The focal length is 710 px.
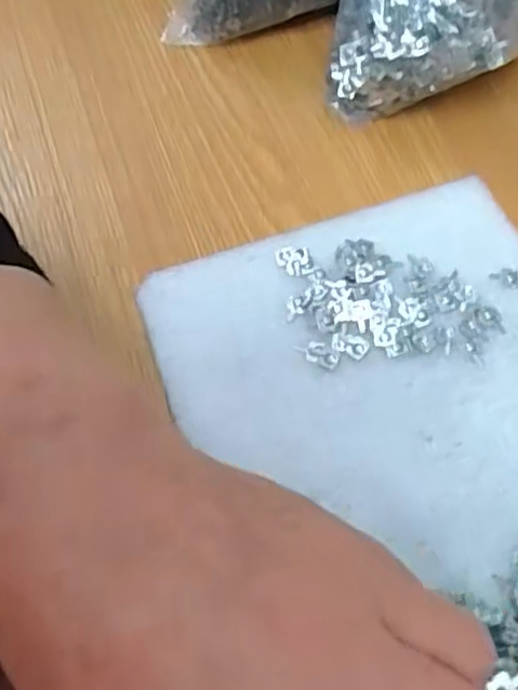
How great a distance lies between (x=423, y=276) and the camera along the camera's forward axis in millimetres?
337

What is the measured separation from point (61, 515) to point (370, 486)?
0.151 m

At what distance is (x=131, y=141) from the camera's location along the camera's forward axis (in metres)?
0.397

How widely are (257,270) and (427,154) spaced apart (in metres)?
0.118

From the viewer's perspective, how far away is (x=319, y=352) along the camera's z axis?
325 millimetres

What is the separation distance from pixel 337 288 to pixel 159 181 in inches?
4.86

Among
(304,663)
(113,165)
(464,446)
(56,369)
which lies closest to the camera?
(304,663)

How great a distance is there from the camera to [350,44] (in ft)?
1.191

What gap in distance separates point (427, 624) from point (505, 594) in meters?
0.099

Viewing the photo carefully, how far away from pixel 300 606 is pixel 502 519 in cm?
14.0

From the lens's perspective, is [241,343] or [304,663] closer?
[304,663]

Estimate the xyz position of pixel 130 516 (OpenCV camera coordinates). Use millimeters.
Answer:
(-31, 41, 187)

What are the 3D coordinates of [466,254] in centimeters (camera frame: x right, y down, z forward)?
(10.3, -4.6, 34.2)

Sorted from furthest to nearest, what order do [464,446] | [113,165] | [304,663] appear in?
[113,165], [464,446], [304,663]

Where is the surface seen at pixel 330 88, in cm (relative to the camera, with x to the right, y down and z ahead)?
(4.0, -14.7, 38.4)

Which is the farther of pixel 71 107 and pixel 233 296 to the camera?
pixel 71 107

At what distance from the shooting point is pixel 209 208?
0.375 metres

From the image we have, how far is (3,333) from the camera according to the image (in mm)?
209

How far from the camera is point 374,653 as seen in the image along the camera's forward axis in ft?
0.605

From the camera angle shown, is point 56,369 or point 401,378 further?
point 401,378

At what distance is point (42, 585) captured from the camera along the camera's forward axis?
0.181 metres

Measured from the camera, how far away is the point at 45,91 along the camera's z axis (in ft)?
1.310

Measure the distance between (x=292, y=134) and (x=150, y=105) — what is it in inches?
3.50
